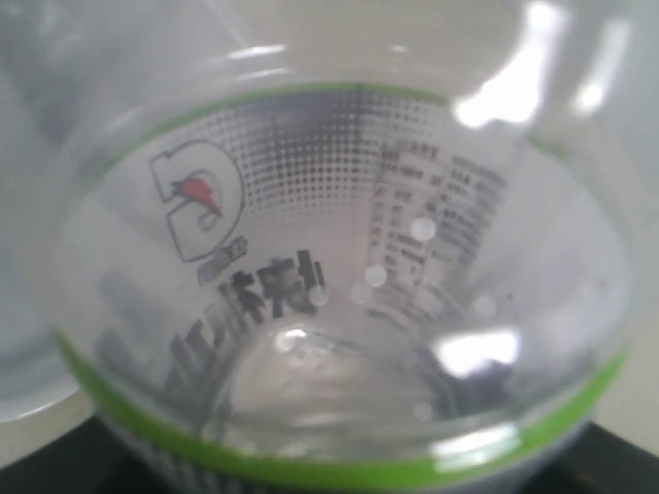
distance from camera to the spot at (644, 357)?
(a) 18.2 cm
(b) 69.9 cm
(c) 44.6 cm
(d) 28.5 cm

d

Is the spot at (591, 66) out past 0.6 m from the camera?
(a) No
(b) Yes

a

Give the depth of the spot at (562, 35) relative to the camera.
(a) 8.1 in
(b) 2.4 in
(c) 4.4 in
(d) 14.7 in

d

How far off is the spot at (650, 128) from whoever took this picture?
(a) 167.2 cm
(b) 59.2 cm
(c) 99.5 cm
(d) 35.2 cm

d

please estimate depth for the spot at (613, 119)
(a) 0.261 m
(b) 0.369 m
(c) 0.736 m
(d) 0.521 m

b

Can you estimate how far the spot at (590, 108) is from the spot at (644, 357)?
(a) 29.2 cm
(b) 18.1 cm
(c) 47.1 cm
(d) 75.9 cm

b

